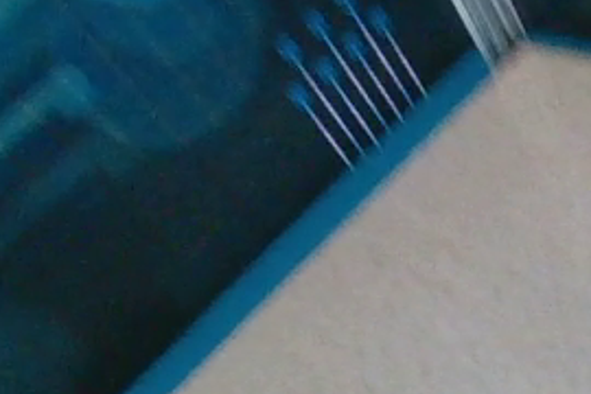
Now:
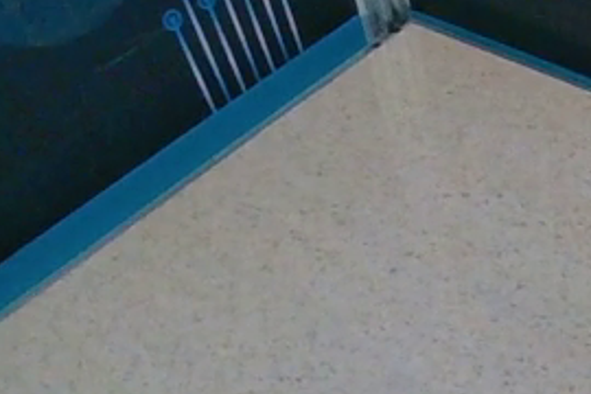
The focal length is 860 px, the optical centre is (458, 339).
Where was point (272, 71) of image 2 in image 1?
[398, 117]
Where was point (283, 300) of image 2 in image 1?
[402, 338]
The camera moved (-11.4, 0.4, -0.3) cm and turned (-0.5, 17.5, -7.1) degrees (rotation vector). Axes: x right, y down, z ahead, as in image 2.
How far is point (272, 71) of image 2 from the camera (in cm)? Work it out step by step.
Match in image 1: (398, 117)
Lens distortion: small
With the camera's turn undone = (398, 117) rotated by (0.5, -17.5, 7.1) degrees = (151, 71)
Disparity in x = 151 - 272 = -121 px
Pixels from centre = 151 - 458 = -307 px
Depth = (focal length * move right - pixels from centre * move ahead) / disparity = (860 * (-11.4) - (-307) * (-0.3)) / (-121) = (-9804 - 92.1) / (-121) = -9896.1 / (-121) = 81.8 cm
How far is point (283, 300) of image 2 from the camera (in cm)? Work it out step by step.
Match in image 1: (402, 338)
Lens distortion: small
With the camera's turn undone = (402, 338) rotated by (0.5, -17.5, 7.1) degrees = (126, 306)
Disparity in x = 126 - 283 = -157 px
Pixels from centre = 126 - 458 = -332 px
Depth = (focal length * move right - pixels from centre * move ahead) / disparity = (860 * (-11.4) - (-332) * (-0.3)) / (-157) = (-9804 - 99.6) / (-157) = -9903.6 / (-157) = 63.1 cm
